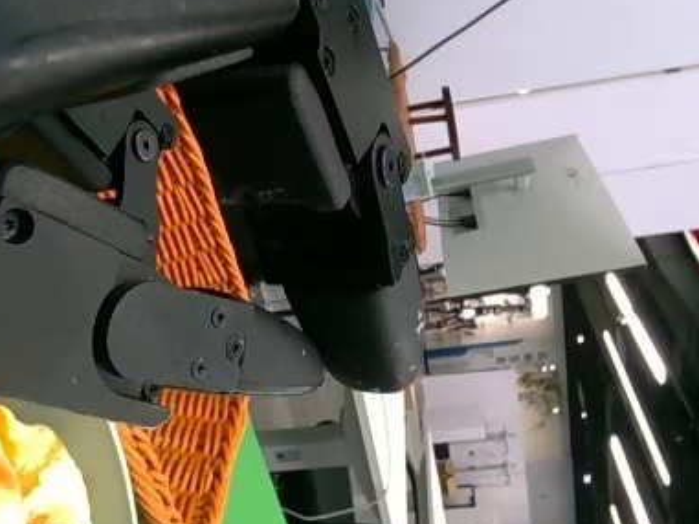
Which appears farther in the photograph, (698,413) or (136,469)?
(698,413)

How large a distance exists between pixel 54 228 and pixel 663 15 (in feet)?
6.680

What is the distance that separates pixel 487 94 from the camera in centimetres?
198.4

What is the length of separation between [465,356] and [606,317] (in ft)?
3.645

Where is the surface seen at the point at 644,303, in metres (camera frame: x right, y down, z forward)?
(2.243, 0.309, 5.584)

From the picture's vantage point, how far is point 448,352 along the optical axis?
5.584m

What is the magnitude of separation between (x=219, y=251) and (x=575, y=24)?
5.458 feet

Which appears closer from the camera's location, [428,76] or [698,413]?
[428,76]

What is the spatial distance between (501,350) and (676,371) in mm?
1325

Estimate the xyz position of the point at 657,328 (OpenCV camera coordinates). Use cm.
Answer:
(234.1, 50.4, 559.3)

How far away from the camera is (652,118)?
2034mm

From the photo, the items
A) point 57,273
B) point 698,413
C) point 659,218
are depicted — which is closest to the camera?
point 57,273

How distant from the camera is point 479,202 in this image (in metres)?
1.488

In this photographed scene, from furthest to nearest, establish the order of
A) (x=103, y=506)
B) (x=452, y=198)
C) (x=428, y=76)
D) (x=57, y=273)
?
(x=428, y=76) → (x=452, y=198) → (x=103, y=506) → (x=57, y=273)

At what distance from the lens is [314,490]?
1437mm

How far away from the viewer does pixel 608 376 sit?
5652 millimetres

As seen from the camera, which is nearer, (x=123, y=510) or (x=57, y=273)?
(x=57, y=273)

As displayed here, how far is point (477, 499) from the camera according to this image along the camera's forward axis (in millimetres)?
5771

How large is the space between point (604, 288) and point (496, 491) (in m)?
1.788

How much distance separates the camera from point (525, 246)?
4.420 ft

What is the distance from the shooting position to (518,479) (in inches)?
224.38

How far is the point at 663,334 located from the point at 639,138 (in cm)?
394.8

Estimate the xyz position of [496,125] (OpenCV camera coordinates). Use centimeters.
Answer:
(41.6, -39.0, 205.0)
